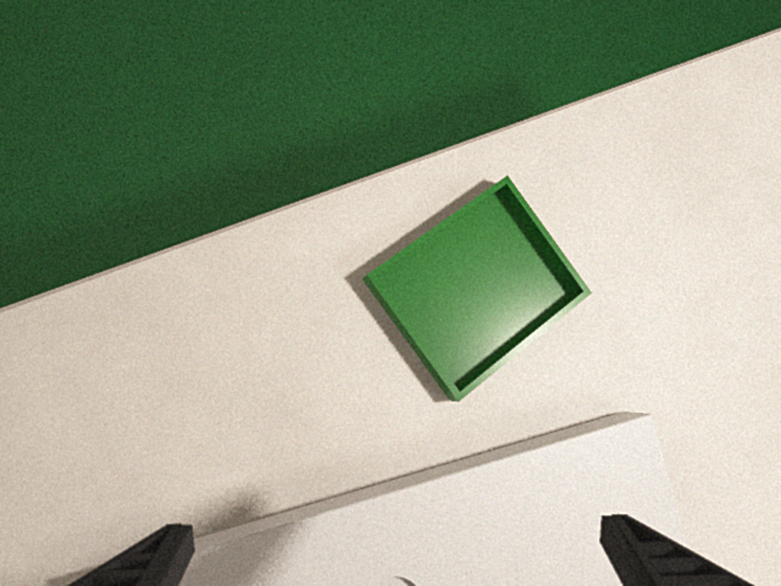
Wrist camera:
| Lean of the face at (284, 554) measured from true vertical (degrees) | 90 deg |
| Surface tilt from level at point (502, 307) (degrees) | 0 deg |
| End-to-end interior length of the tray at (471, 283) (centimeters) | 6.8 cm |
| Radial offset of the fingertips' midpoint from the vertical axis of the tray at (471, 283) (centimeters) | 9.0 cm |
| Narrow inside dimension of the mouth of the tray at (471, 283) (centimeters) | 5.5 cm |
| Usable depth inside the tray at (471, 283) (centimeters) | 0.8 cm |
